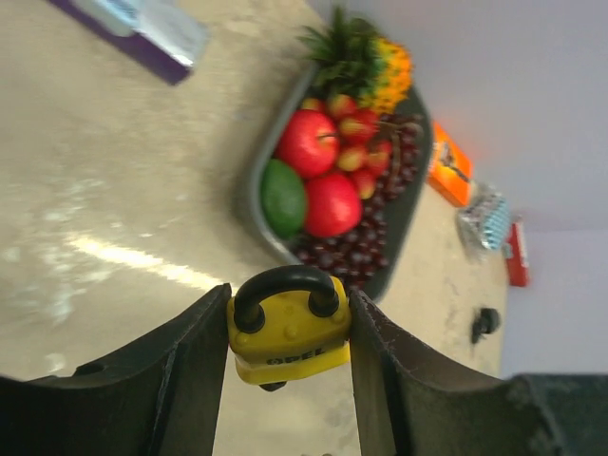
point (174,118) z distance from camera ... 14 in
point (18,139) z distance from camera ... 11 in
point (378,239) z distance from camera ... 20 in
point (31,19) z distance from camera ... 11 in
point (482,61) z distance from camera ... 21 in
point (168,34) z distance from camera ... 13 in
